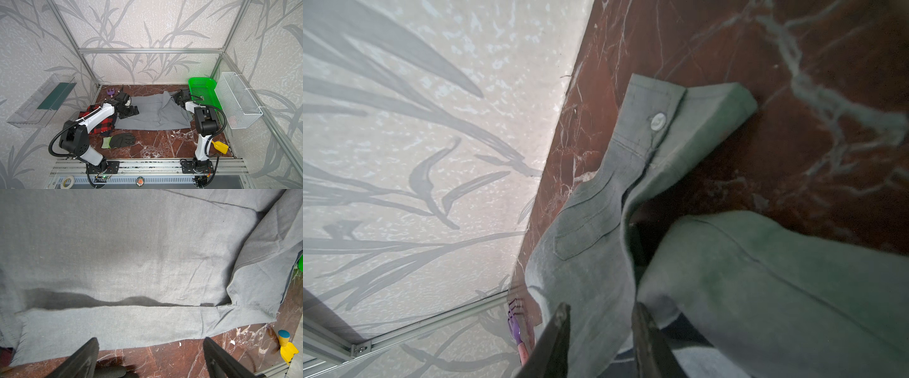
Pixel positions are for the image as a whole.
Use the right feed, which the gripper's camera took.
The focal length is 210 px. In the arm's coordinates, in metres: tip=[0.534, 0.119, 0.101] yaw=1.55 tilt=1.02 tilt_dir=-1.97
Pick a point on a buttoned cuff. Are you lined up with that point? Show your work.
Buttoned cuff: at (656, 120)
Where the gripper would land if it went straight down: (703, 260)
Offset right in the picture ≈ -0.029 m
Offset up in the picture ≈ 0.086 m
Picture right, in the arm's axes = (cos(yaw), sin(yaw)) = (cos(1.55), sin(1.55)) = (0.021, 1.000)
Picture up, in the arm's axes = (-sin(yaw), cos(yaw)) = (-1.000, 0.021)
Move = offset right × picture right + offset up × picture up = -0.029 × (0.021, 1.000) + 0.086 × (-1.000, 0.021) = (-0.087, -0.027) m
New position = tip + move = (0.534, 0.119) + (-0.087, -0.027) = (0.447, 0.092) m
Distance to move = √((-0.087)² + (-0.027)²) = 0.091 m
Lined up (within 0.02 m)? 0.091 ≥ 0.02, so no
